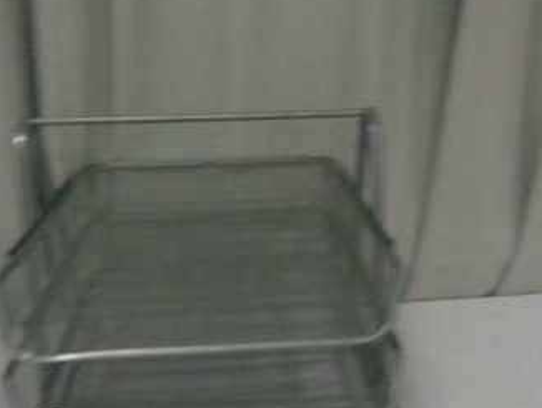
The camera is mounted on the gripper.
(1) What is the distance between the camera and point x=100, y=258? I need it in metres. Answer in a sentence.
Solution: The range from the camera to point x=100, y=258 is 0.67 metres.
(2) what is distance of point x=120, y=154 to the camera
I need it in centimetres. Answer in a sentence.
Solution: Point x=120, y=154 is at a depth of 66 centimetres.
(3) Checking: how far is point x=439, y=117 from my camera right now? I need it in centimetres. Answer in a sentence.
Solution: From where the picture was taken, point x=439, y=117 is about 70 centimetres away.
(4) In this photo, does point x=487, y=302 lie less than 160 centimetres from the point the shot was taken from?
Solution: Yes
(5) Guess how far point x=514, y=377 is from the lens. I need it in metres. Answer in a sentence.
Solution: Point x=514, y=377 sits 0.64 metres from the camera.
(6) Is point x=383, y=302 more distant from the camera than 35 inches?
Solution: No
